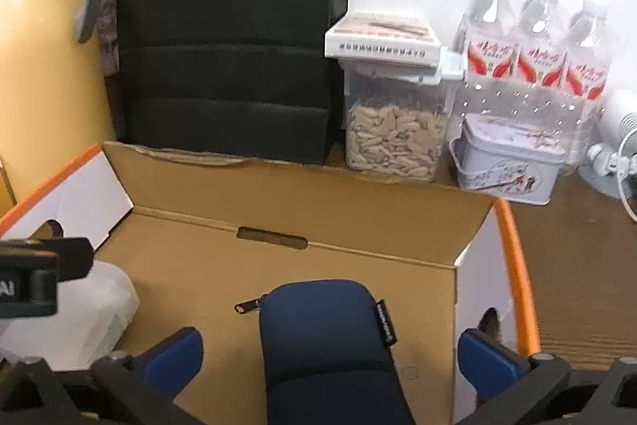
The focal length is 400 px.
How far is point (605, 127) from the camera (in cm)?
39.8
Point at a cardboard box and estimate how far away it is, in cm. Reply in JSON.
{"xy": [288, 193], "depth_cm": 28.9}
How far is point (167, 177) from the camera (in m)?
0.305
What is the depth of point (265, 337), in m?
0.215
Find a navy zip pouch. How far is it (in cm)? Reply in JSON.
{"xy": [331, 355], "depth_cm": 19.8}
